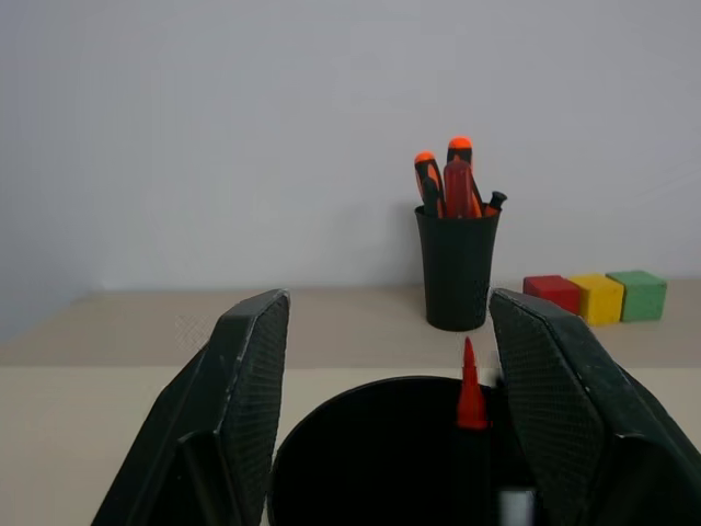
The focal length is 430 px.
which is deeper the spot at pixel (479, 292) or the spot at pixel (528, 450)

The spot at pixel (479, 292)

which is deeper the spot at pixel (628, 424) or the spot at pixel (433, 163)

The spot at pixel (433, 163)

which is deeper the spot at pixel (576, 430) or the spot at pixel (424, 250)

The spot at pixel (424, 250)

Looking at this photo, what's the depth of the spot at pixel (538, 461) (centimetres)?

7.7 cm

The spot at pixel (538, 461) and the spot at pixel (528, 450): distance (centimetres)?

0.4 cm

In three-dimensional space, how far apart are the spot at pixel (424, 250) and the spot at pixel (628, 424) (centimetres)?

39.3 cm

